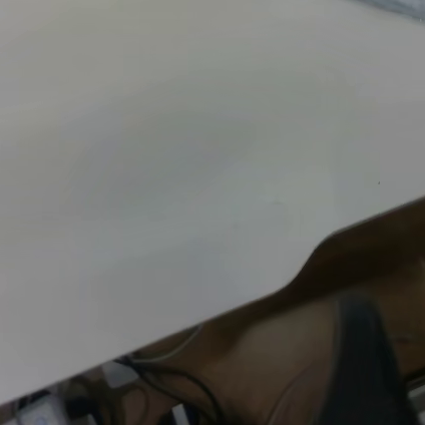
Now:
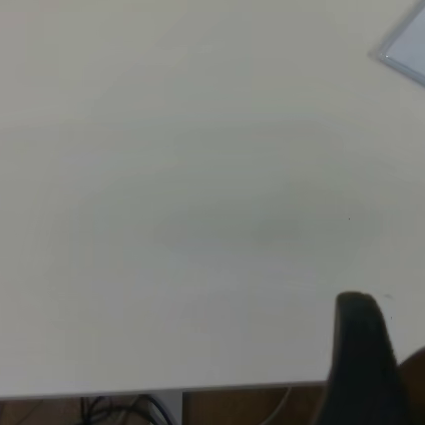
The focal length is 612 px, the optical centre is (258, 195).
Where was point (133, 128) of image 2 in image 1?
out of view
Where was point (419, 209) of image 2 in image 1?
[282, 106]
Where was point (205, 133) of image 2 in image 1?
[33, 89]
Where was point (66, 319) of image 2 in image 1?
out of view
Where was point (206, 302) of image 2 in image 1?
[98, 271]
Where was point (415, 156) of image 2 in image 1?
[263, 50]
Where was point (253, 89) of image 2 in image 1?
[69, 23]
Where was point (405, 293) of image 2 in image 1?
[291, 195]
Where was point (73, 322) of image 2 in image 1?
out of view
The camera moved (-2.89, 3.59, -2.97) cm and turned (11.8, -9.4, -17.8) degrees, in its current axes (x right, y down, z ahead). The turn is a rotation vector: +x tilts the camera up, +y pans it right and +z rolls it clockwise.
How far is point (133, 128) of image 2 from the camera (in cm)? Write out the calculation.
In image 1: out of view, so can't triangulate
Depth by eye ≈ 53.8 cm
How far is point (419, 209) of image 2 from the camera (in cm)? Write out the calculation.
In image 1: (282, 106)
Lens distortion: small
Without the rotation = (282, 106) rotated by (-11.8, 9.4, 17.8) degrees = (389, 258)
Disparity in y = 258 − 209 = 49 px
Pixels from centre = 258 − 195 = 63 px
Depth = (focal length × move down − pixels from centre × move ahead) / disparity = (612 × 3.59 − 63 × (-2.97)) / 49 = (2197.08 − (-187.11)) / 49 = 2384.19 / 49 = 48.7 cm
